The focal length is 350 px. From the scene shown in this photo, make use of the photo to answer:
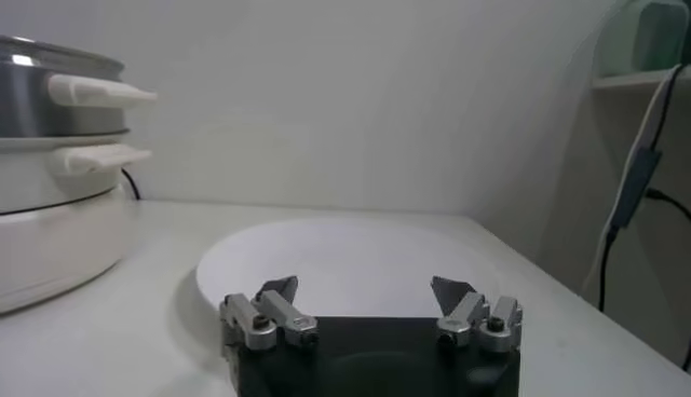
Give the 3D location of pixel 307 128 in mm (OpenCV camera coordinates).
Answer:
(-81, -136, 679)

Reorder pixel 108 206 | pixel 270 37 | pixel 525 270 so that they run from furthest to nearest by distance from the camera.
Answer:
pixel 270 37
pixel 525 270
pixel 108 206

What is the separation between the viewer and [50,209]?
1.000 feet

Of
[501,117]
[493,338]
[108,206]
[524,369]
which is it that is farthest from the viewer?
[501,117]

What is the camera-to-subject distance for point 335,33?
63.9cm

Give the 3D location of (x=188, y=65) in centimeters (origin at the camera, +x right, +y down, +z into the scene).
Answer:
(-28.8, -24.1, 62.8)

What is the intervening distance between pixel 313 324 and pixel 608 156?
86.0cm

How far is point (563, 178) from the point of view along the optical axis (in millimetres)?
765

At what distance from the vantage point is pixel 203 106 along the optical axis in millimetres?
648

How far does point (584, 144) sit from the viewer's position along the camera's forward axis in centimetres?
75.0

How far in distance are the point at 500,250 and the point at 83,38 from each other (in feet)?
2.599

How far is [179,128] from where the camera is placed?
0.655 m

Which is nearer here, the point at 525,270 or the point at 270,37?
the point at 525,270

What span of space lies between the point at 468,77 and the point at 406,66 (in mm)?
125

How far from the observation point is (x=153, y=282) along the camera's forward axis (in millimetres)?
371

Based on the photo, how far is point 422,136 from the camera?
27.84 inches

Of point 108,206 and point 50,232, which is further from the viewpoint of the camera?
point 108,206

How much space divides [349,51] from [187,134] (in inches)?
13.34

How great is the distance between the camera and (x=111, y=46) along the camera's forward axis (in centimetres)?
61.2

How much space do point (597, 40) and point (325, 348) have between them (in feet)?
2.751

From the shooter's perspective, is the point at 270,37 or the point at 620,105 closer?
the point at 270,37

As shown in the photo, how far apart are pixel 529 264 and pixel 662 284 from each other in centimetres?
58.5

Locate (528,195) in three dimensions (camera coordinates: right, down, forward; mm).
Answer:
(389, -9, 766)
